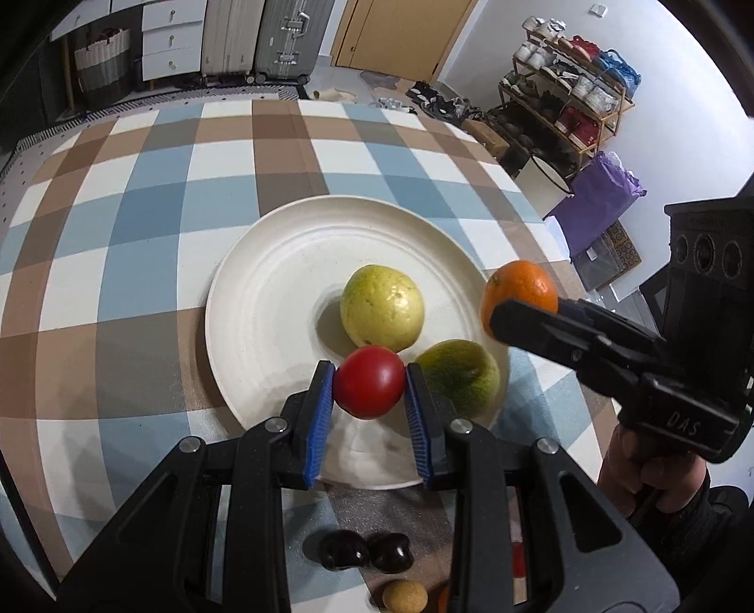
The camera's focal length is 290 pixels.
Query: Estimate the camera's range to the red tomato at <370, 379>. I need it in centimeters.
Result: about 10.9 cm
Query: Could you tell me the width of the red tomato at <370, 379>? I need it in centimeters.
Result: about 2.7 cm
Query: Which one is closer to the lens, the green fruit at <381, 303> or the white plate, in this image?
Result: the green fruit
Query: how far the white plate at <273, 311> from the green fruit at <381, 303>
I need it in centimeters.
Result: about 6.9 cm
